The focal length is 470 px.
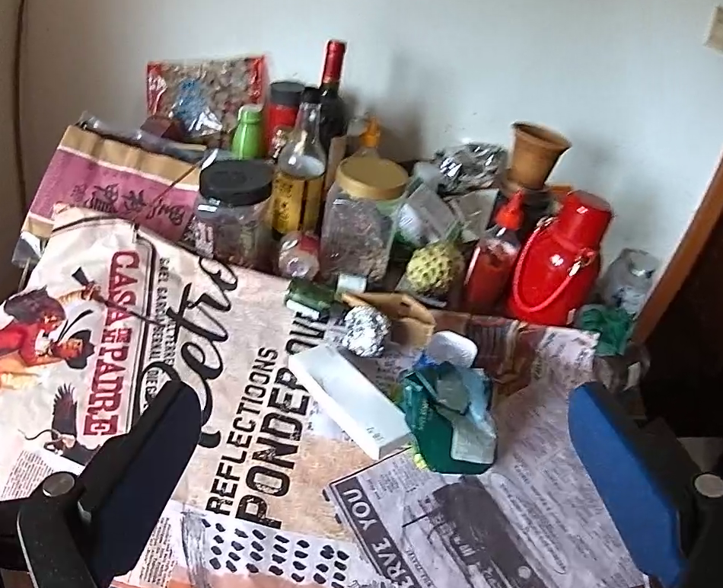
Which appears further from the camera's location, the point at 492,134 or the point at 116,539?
the point at 492,134

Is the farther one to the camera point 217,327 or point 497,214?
point 497,214

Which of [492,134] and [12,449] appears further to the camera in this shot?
[492,134]

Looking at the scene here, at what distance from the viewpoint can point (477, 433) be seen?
1.405 ft

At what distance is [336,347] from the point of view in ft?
1.788

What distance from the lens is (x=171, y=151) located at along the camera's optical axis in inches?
24.86

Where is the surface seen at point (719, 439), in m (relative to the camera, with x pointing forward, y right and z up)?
(1.327, 1.333, -0.586)

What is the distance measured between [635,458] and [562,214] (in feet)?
1.655

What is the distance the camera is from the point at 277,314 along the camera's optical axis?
1.856 ft

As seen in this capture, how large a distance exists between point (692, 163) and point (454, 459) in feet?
2.584

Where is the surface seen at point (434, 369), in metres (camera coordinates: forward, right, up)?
(0.452, 0.071, -0.075)

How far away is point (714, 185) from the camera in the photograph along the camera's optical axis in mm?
754

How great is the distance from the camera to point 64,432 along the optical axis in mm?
390

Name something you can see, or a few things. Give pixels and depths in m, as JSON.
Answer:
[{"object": "crumpled green packet", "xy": [449, 414], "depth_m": 0.421}, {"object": "white box", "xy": [352, 398], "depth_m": 0.453}]

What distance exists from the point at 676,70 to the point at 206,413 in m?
0.915

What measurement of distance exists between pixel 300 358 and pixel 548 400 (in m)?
0.297

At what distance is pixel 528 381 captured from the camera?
1.786ft

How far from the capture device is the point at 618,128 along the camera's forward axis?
0.737 m
